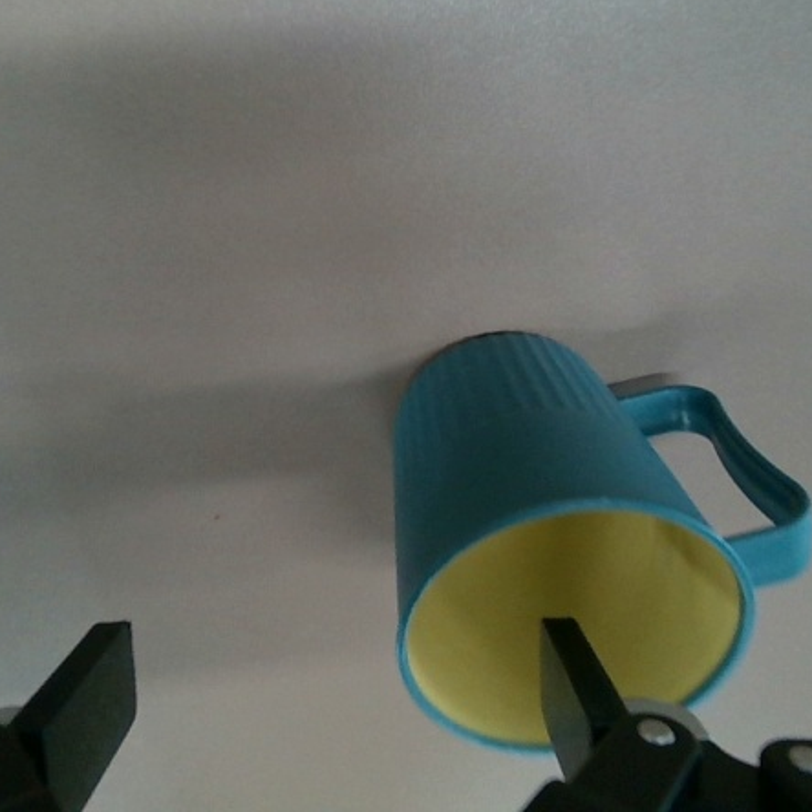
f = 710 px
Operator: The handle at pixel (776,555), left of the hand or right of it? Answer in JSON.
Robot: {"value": "right"}
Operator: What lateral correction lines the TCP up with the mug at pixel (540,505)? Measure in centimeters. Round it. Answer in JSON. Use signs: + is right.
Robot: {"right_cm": 4}
